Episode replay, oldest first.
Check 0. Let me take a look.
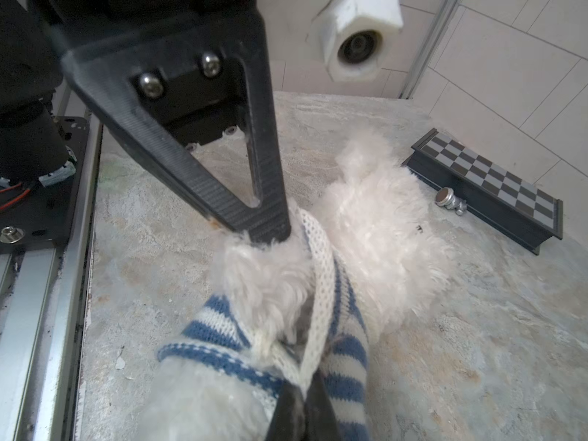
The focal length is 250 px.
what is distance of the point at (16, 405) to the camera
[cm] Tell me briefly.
It's 15.8 centimeters away.
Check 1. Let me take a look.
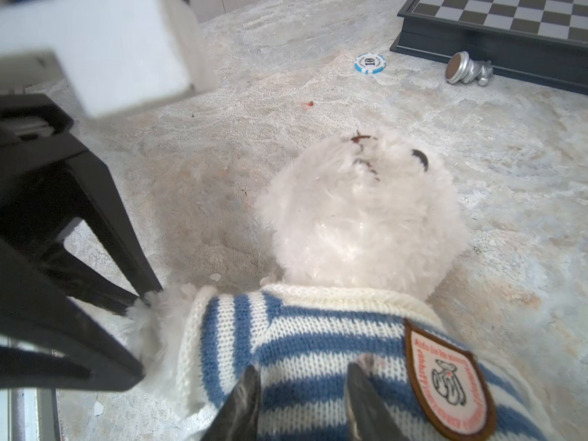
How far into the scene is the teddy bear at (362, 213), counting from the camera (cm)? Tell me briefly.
The camera is 11.4 centimeters from the teddy bear at (362, 213).
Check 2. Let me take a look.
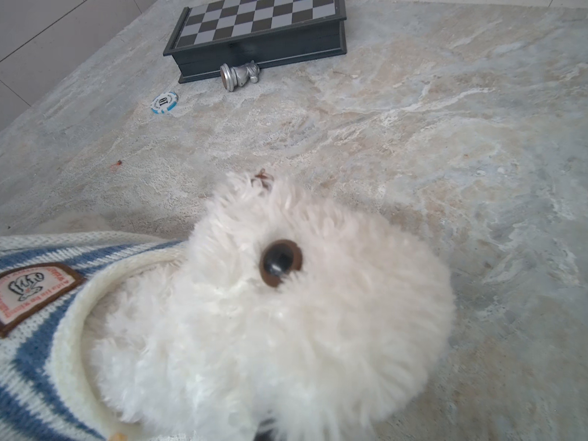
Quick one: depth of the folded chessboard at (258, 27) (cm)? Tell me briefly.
The depth is 34.7 centimeters.
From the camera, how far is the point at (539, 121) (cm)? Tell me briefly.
Its depth is about 23.7 centimeters.
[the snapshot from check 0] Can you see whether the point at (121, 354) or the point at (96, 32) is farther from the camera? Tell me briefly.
That's the point at (121, 354).
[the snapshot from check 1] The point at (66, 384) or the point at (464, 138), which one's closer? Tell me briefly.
The nearer one is the point at (66, 384).
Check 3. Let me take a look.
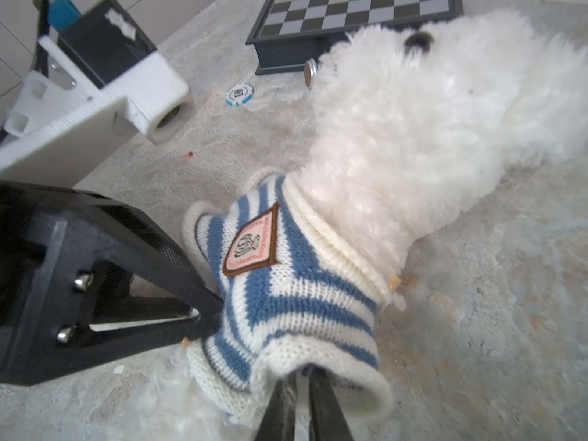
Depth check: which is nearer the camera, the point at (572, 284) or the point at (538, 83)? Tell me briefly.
The point at (538, 83) sits closer.
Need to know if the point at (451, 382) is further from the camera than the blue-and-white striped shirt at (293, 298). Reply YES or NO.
YES
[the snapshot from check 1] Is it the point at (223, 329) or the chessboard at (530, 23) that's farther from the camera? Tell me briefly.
The chessboard at (530, 23) lies farther out.
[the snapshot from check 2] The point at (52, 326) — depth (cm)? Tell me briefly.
It's about 11.2 centimeters away.
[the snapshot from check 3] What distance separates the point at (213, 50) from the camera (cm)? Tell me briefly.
43.2 centimeters, roughly.
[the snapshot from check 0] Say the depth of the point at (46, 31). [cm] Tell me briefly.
About 7.8 centimeters from the camera.
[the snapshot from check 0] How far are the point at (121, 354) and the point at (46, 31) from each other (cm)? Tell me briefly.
19.7 centimeters
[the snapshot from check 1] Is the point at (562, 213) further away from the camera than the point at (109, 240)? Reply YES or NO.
YES
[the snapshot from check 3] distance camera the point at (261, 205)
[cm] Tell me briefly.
Close to 13.4 centimeters.
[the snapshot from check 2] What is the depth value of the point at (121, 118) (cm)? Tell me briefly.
It's 37.6 centimeters away.
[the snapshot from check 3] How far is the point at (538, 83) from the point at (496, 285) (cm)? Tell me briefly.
It's about 12.1 centimeters.
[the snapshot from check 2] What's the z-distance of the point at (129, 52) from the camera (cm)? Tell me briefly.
It's roughly 47.7 centimeters from the lens.
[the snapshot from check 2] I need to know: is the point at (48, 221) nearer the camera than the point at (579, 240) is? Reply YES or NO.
NO
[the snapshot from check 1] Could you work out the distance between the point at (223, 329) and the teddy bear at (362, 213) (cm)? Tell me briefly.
About 7.6 centimeters.
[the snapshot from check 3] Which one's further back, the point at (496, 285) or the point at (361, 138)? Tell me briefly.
The point at (496, 285) sits farther back.
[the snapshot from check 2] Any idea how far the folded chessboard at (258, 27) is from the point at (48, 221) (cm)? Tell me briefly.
I get 34.5 centimeters.
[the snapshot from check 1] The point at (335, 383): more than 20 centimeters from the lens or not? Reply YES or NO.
NO
